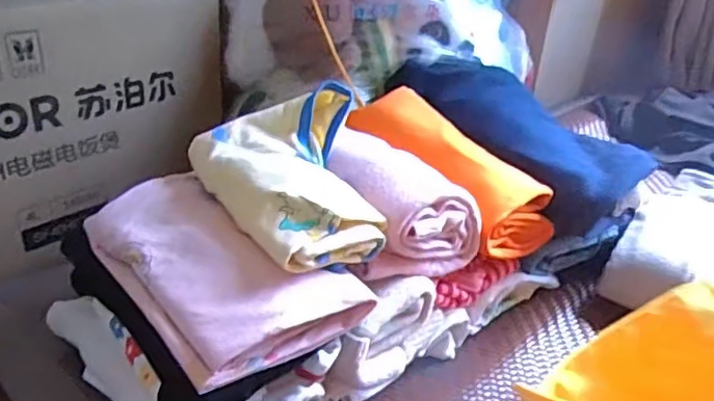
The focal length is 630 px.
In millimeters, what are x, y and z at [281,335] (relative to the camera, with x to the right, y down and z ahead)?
(-50, 88, 405)

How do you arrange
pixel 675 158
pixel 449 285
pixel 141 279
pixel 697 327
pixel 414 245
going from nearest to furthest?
1. pixel 697 327
2. pixel 141 279
3. pixel 414 245
4. pixel 449 285
5. pixel 675 158

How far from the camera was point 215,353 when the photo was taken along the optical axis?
0.377 meters

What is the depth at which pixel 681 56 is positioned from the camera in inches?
51.85

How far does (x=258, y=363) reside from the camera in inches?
15.83

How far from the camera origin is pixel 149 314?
0.415m

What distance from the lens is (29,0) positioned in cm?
56.0

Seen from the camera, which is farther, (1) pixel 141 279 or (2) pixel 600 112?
(2) pixel 600 112

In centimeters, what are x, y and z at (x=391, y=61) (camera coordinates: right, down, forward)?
(4.1, -16.8, 76.7)

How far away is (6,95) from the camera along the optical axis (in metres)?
0.578

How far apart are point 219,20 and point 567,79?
0.707 metres

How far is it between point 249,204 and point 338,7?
0.353 m

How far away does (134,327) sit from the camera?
0.440 m

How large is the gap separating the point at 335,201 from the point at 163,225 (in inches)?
4.92

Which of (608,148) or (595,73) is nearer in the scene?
(608,148)

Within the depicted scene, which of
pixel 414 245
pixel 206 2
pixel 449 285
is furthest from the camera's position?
pixel 206 2

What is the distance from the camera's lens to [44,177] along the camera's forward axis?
637mm

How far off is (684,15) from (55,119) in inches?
47.36

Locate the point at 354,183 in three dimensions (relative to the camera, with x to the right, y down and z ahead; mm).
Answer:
(-2, -13, 502)

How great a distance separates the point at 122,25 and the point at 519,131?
16.75 inches

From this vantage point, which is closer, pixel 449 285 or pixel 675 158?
pixel 449 285

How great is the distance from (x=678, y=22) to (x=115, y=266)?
1257 mm

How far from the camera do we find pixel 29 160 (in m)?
0.619
